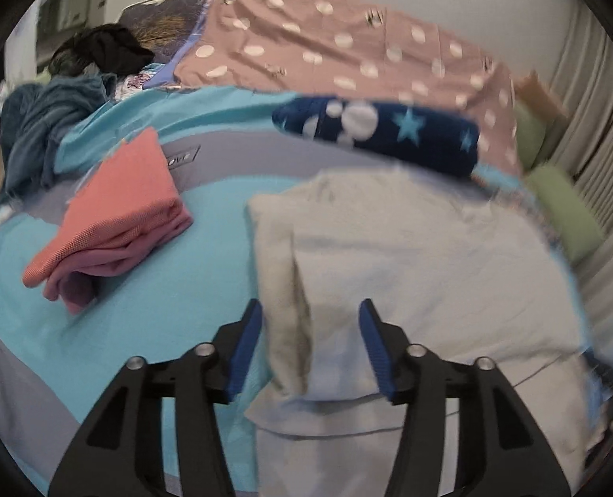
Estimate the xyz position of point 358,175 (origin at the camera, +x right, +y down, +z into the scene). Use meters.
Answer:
(0.058, -0.081, 0.258)

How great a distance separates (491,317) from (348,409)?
0.535 feet

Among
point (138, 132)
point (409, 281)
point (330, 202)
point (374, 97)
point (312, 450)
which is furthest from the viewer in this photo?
point (374, 97)

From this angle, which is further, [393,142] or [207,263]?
[393,142]

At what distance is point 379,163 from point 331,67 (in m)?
0.558

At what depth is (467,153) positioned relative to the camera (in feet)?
1.009

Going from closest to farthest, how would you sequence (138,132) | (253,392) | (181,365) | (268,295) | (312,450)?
1. (181,365)
2. (312,450)
3. (253,392)
4. (268,295)
5. (138,132)

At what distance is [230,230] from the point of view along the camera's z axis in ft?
0.674

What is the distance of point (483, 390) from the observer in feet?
0.169

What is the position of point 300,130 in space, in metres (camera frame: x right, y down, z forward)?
(-0.011, -0.200, 0.382)

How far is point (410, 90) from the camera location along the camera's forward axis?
0.675 meters

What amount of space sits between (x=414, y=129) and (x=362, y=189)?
0.592 feet

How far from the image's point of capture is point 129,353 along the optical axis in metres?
0.132

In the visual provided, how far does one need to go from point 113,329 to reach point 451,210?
14.77 inches

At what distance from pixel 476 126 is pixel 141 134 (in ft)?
1.830

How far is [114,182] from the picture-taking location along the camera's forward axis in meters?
0.214

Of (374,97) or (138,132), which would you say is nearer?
(138,132)

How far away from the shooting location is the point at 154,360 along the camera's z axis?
0.131 m

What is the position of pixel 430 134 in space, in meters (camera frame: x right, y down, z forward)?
(0.193, -0.177, 0.314)

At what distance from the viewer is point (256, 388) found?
12.1 cm

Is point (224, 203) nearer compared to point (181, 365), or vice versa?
point (181, 365)

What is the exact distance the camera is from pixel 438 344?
15.1 centimetres

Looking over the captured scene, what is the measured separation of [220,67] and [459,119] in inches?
27.45
